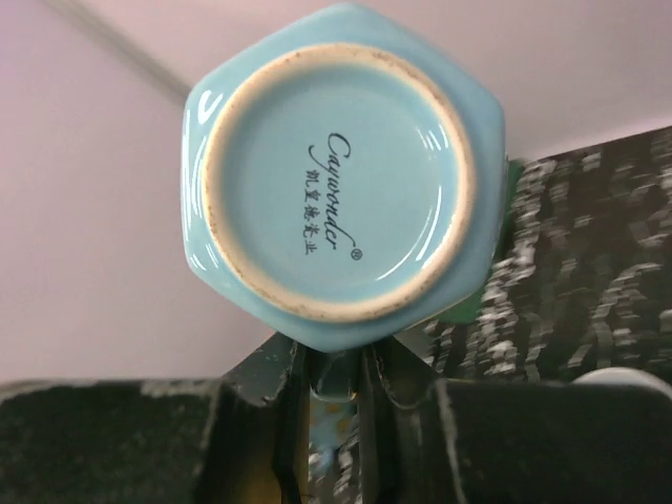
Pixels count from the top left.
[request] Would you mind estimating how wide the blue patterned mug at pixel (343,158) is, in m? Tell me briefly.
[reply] The real width of the blue patterned mug at pixel (343,158) is roughly 0.068 metres.
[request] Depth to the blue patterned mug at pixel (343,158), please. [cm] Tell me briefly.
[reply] The camera sees the blue patterned mug at pixel (343,158) at a depth of 7.5 centimetres.
